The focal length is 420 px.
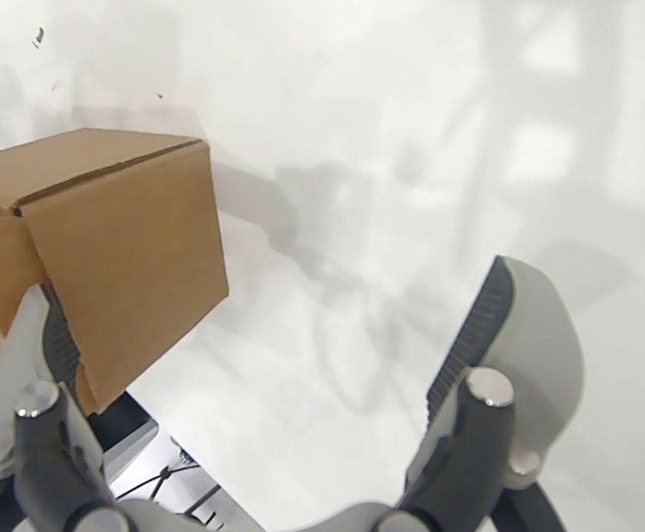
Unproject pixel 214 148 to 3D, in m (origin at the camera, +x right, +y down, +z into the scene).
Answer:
(-0.040, -0.047, 0.158)

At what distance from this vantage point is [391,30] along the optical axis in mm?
116

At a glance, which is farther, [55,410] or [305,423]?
[305,423]

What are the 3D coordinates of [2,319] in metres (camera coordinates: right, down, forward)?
(-0.086, 0.015, 0.099)

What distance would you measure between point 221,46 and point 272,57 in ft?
0.07

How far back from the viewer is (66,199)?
4.07 inches

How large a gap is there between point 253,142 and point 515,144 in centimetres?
8.2

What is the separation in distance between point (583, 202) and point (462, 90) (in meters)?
0.04

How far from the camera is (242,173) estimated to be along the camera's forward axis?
158 millimetres

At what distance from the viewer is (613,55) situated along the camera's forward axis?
0.336 ft

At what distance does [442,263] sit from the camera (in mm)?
144

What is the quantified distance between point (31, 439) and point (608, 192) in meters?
0.14

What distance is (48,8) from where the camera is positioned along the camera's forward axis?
0.16 m

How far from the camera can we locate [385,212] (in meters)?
0.14

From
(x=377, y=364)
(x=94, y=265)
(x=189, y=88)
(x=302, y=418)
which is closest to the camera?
(x=94, y=265)

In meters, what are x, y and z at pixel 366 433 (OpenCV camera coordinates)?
(0.022, 0.077, 0.200)

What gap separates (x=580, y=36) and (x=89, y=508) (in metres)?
0.14

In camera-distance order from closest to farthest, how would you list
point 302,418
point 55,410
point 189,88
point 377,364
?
point 55,410 < point 189,88 < point 377,364 < point 302,418

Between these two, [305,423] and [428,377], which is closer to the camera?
[428,377]

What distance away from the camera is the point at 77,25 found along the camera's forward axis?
0.16 meters

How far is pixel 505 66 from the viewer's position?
111 millimetres
